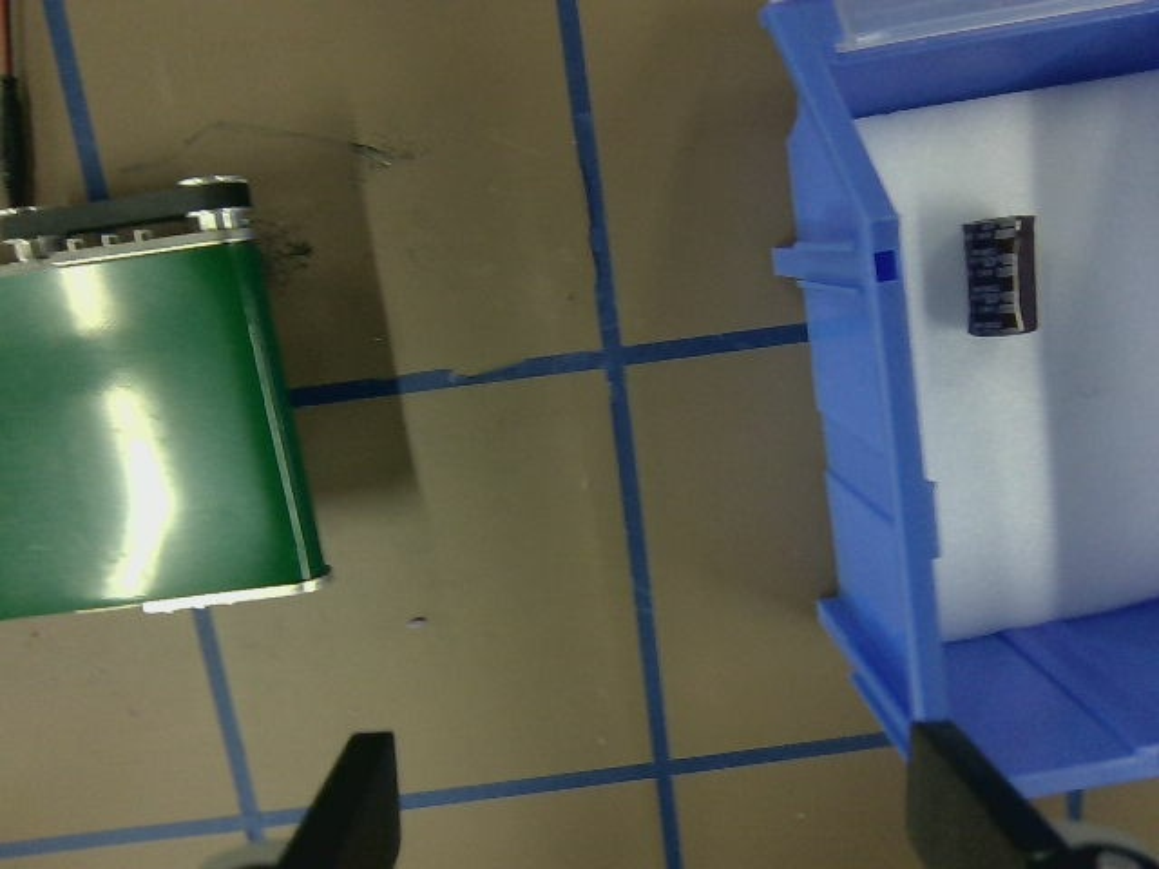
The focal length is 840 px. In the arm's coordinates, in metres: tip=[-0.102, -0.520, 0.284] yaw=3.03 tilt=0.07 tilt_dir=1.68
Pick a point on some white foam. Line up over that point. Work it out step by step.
White foam: pixel (1040, 424)
Where the gripper would land: (599, 459)
Gap right in the picture ≈ 0.226 m
Gap up in the picture ≈ 0.017 m
Picture right, in the arm's axes = (cos(yaw), sin(yaw)) = (cos(3.03), sin(3.03)) = (-0.994, 0.111)
Picture up, in the arm's axes = (-sin(yaw), cos(yaw)) = (-0.111, -0.994)
Move = gap right × picture right + gap up × picture up = 0.226 × (-0.994, 0.111) + 0.017 × (-0.111, -0.994) = (-0.227, 0.008) m
New position = tip + move = (-0.102, -0.520) + (-0.227, 0.008) = (-0.329, -0.512) m
Length of the move = √((-0.227)² + 0.008²) = 0.227 m
Lined up to begin with (within 0.02 m)? 0.227 ≥ 0.02, so no
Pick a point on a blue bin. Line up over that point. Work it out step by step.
Blue bin: pixel (1056, 697)
Where the gripper would land: (599, 459)
Gap right in the picture ≈ 0.212 m
Gap up in the picture ≈ -0.104 m
Picture right, in the arm's axes = (cos(yaw), sin(yaw)) = (cos(3.03), sin(3.03)) = (-0.994, 0.111)
Picture up, in the arm's axes = (-sin(yaw), cos(yaw)) = (-0.111, -0.994)
Move = gap right × picture right + gap up × picture up = 0.212 × (-0.994, 0.111) + (-0.104) × (-0.111, -0.994) = (-0.199, 0.127) m
New position = tip + move = (-0.102, -0.520) + (-0.199, 0.127) = (-0.301, -0.393) m
Length of the move = √((-0.199)² + 0.127²) = 0.236 m
Lined up to begin with (within 0.02 m)? 0.236 ≥ 0.02, so no
